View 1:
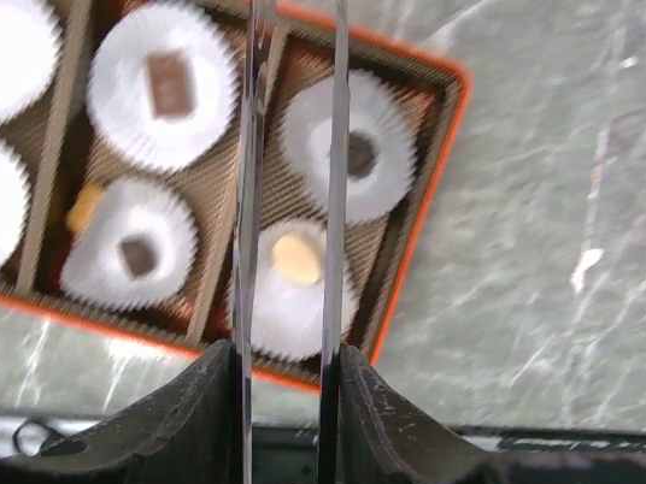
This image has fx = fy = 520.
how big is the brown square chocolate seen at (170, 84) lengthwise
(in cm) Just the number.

3.7

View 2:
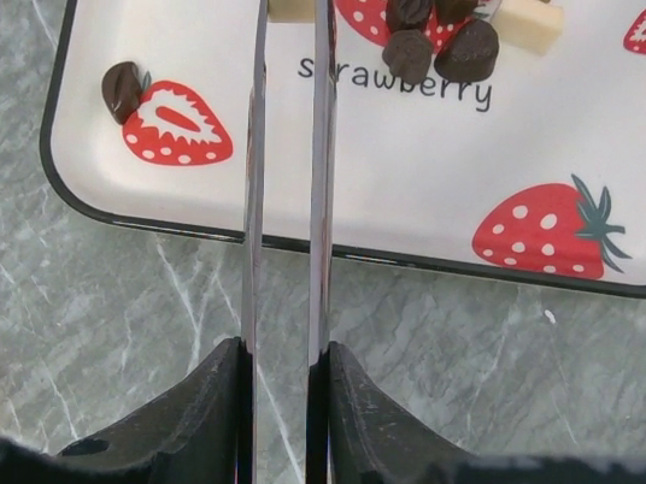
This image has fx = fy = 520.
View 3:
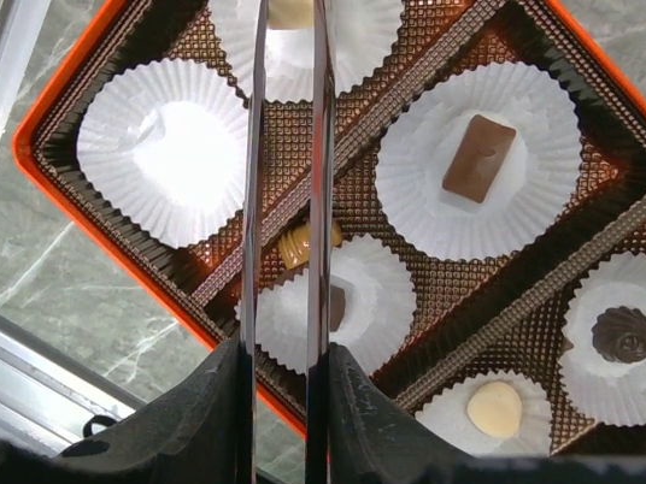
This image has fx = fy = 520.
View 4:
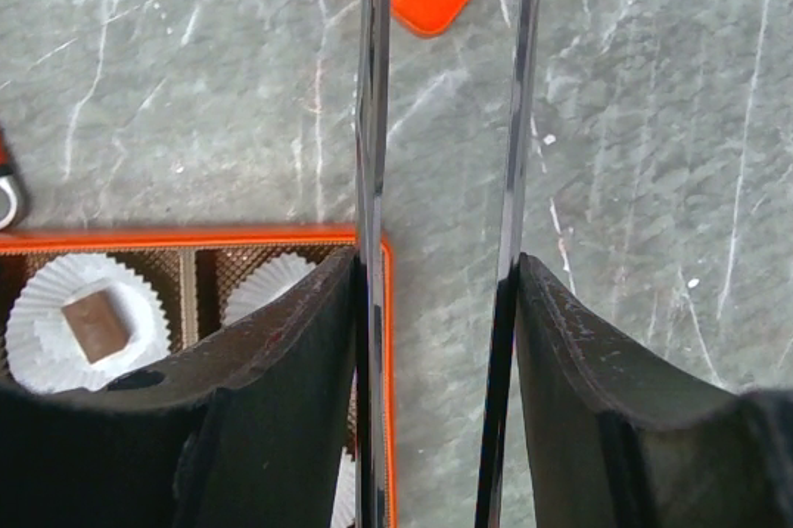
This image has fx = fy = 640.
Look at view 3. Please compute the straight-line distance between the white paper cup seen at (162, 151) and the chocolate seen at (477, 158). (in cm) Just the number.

15.4

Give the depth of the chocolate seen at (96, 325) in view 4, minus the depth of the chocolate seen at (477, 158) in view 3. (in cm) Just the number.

11.3

